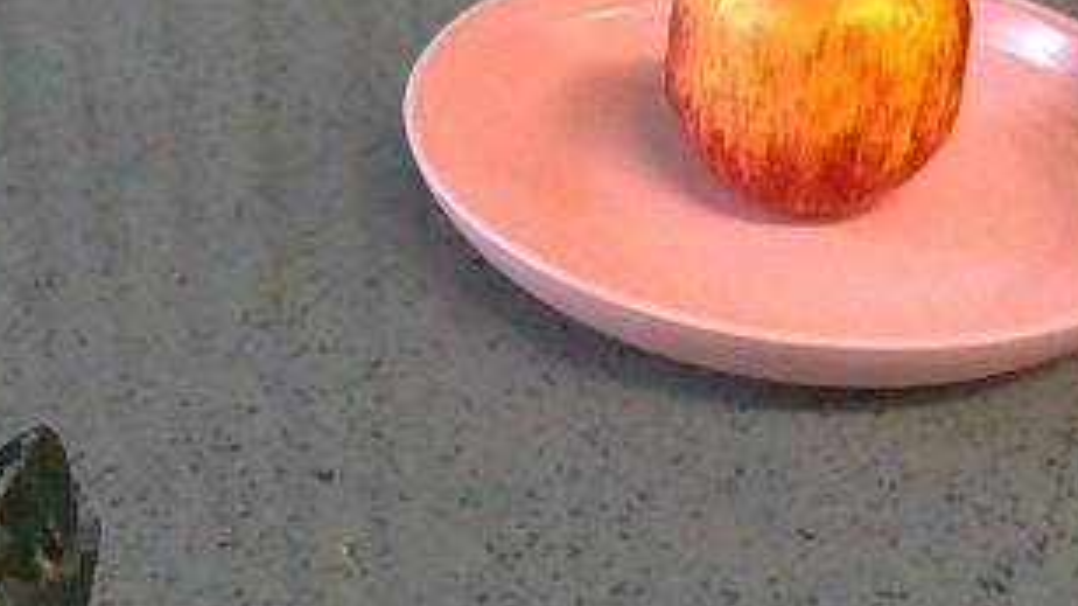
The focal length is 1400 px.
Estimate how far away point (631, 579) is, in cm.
24.1
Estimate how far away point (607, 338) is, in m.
0.300
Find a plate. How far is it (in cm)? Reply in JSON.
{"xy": [1065, 204], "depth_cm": 33.1}
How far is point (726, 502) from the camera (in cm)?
25.7
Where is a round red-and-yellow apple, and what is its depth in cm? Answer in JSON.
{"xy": [817, 26], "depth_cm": 29.3}
